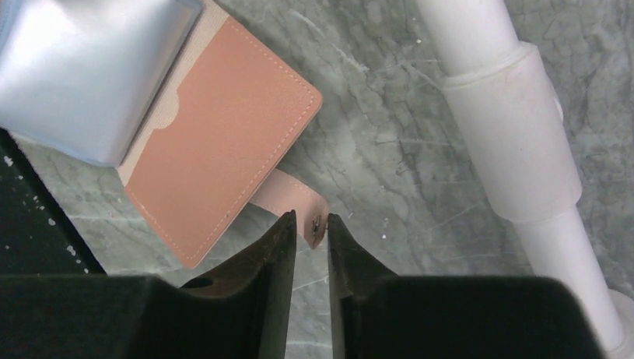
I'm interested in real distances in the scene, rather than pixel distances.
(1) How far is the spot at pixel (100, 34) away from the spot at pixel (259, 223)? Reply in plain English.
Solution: Best guess: 0.120 meters.
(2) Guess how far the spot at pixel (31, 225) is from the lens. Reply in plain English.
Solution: The camera is 0.206 meters from the spot at pixel (31, 225).
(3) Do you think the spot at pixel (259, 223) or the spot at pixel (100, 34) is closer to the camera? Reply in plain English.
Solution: Looks like the spot at pixel (100, 34).
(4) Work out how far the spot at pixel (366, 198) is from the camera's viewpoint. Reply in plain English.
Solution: Roughly 0.192 meters.
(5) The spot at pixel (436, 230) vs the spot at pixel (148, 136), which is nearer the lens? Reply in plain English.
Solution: The spot at pixel (148, 136) sits closer.
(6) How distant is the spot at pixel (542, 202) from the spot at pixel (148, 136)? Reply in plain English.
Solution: roughly 0.178 meters
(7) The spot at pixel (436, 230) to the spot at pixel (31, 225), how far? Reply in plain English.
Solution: Around 0.243 meters.
